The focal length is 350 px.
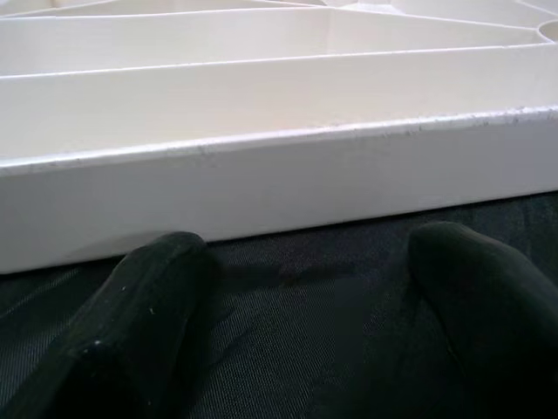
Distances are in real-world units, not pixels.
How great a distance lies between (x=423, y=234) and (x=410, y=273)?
17mm

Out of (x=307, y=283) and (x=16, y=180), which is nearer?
(x=16, y=180)

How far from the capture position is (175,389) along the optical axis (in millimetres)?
79

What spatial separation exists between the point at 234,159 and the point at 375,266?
0.05m

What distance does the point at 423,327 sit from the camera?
91 mm

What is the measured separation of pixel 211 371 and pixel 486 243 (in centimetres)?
6.8

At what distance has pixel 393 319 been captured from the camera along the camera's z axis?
92mm

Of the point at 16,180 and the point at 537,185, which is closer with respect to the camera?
the point at 16,180

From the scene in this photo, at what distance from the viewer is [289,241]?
10.8cm

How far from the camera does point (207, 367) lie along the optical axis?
83mm

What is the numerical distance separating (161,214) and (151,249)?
0.01 metres

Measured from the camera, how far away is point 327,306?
9.4 centimetres

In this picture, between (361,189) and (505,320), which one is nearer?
(505,320)

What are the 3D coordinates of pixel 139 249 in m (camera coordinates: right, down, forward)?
(-0.031, 0.010, 0.077)

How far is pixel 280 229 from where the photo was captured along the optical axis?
0.10 meters

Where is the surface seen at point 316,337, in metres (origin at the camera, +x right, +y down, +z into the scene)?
(0.009, 0.033, 0.088)

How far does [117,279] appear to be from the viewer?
6.7 cm

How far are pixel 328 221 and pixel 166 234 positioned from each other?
0.05 m

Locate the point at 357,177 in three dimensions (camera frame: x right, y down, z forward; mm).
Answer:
(21, -7, 94)

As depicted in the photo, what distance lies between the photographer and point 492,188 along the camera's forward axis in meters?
0.11

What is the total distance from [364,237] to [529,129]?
0.05 meters
